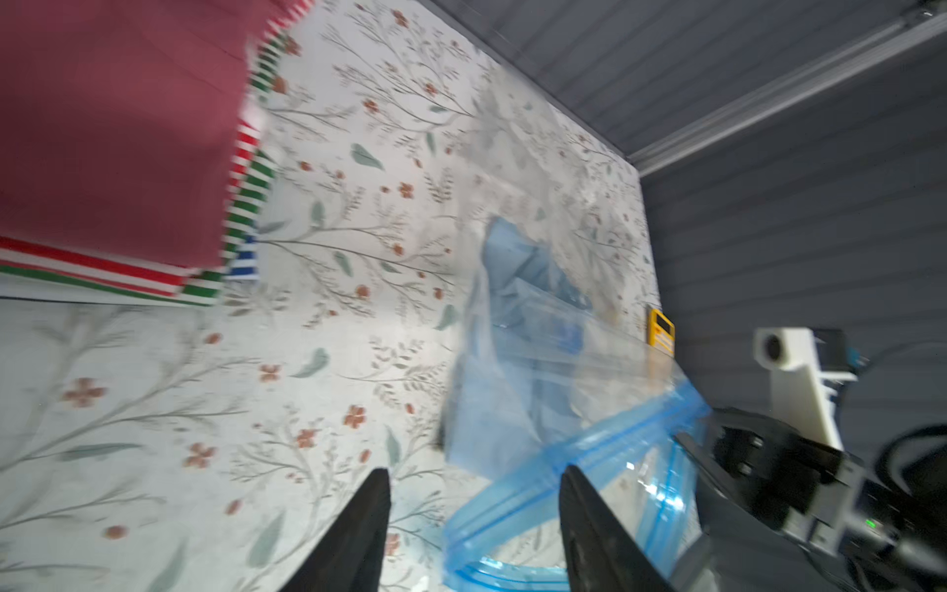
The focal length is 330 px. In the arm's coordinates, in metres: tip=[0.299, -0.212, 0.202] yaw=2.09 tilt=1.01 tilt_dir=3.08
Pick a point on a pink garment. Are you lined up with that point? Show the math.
Pink garment: at (123, 87)
Spot straight below the gripper: (296, 442)
Error right in the picture ≈ -0.118 m
Error up in the picture ≈ 0.164 m
Picture right, in the arm's axes = (cos(yaw), sin(yaw)) = (cos(2.09), sin(2.09)) = (-0.496, 0.868)
Picture up, in the arm's axes = (-sin(yaw), cos(yaw)) = (-0.868, -0.496)
Move = error right × picture right + error up × picture up = -0.118 × (-0.496, 0.868) + 0.164 × (-0.868, -0.496) = (-0.084, -0.184) m
New position = tip + move = (0.299, -0.212) + (-0.084, -0.184) = (0.215, -0.396) m
Distance to move = √((-0.084)² + (-0.184)²) = 0.202 m
Lined up (within 0.02 m)? 0.202 ≥ 0.02, so no
